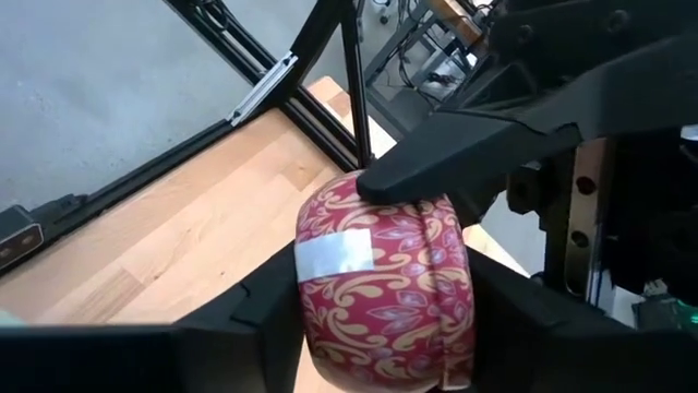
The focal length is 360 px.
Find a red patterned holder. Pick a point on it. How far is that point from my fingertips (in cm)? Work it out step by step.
Where the fingertips would meet: at (381, 254), depth ≈ 10.9 cm
Red patterned holder: at (388, 311), depth ≈ 7.3 cm
Forward = object depth − fingertip depth = 7.3 − 10.9 = -3.6 cm
Right of the fingertips ≈ -0.2 cm
Down from the fingertips ≈ 0.6 cm
Distance = √(forward² + right² + down²) = √((-3.6)² + (-0.2)² + 0.6²) = 3.7 cm
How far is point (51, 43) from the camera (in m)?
1.36
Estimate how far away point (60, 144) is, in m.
1.20
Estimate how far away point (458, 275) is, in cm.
7.4
